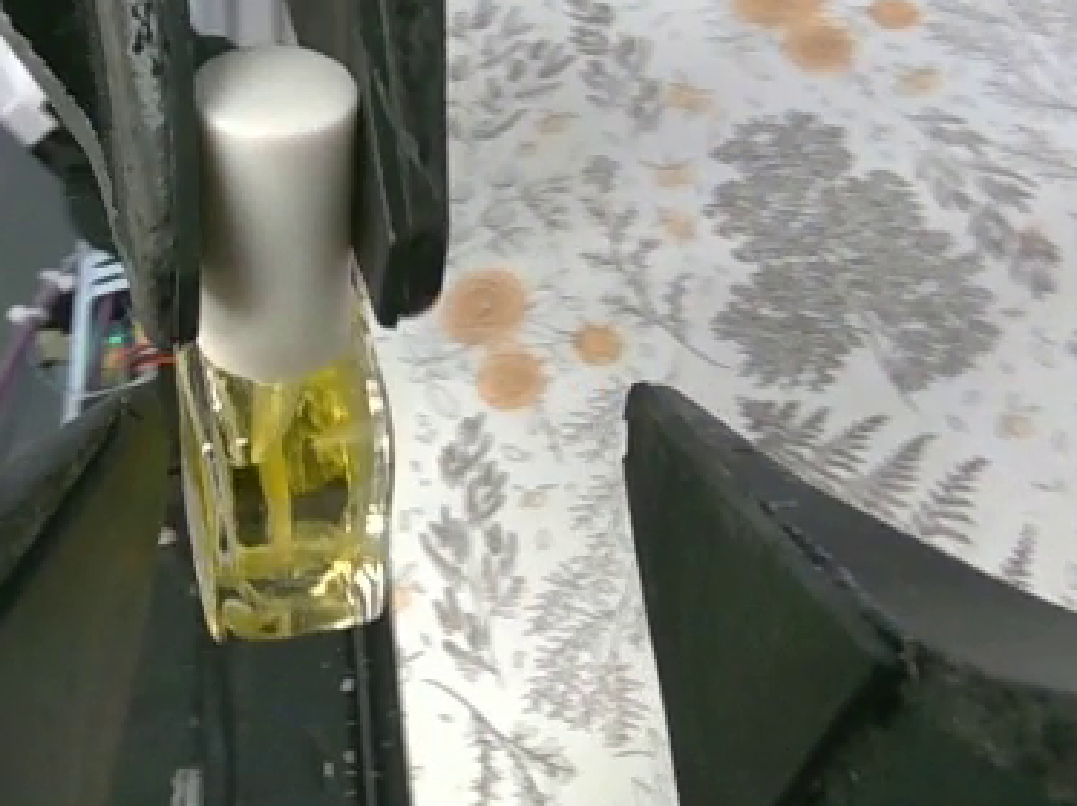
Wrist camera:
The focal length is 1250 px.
Say someone nudges the white cap @ column 280, row 99 straight away from the middle of the picture. Would it slide left or right?
left
If this photo were flipped horizontally, which side would the white cap @ column 280, row 99 be on, right or left?
right
